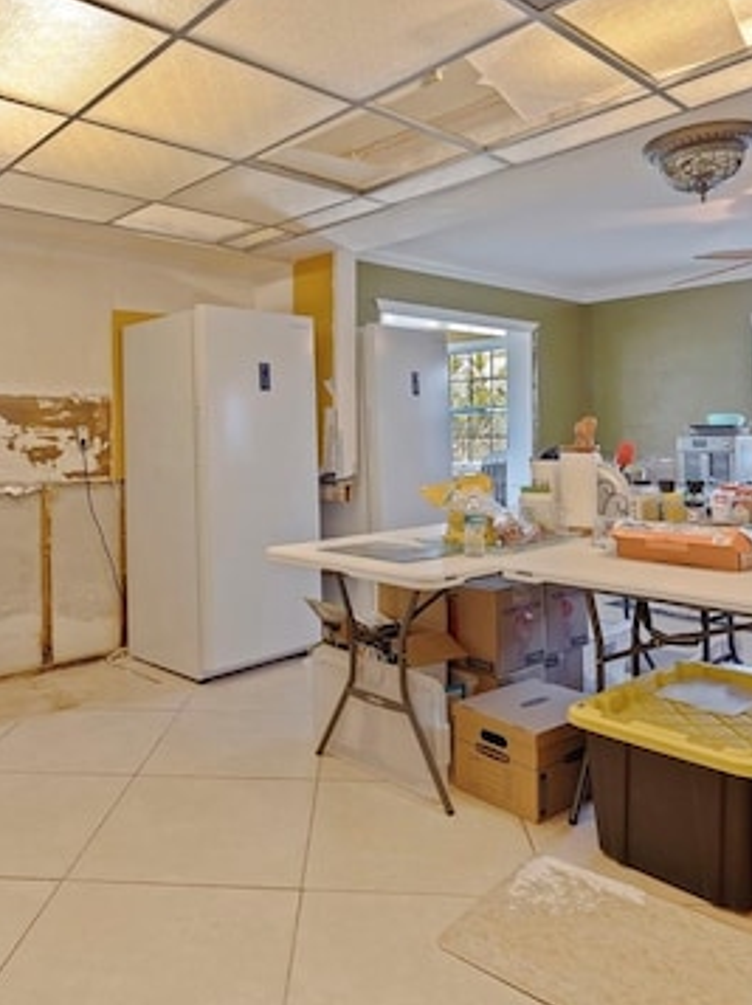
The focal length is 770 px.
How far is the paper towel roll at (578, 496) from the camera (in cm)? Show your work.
Opposite edges: (578, 450), (577, 532)
True span ≈ 30.9 cm
Apparent span = √((578 - 577)² + (532 - 450)²) = 82 px
Depth = focal length · true span / apparent span = 770 · 30.9 / 82 = 290.2 cm
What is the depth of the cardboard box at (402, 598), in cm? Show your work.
Opposite edges: (376, 601), (449, 615)
True span ≈ 28.3 cm
Apparent span = √((449 - 376)² + (615 - 601)²) = 74 px
Depth = focal length · true span / apparent span = 770 · 28.3 / 74 = 294.5 cm
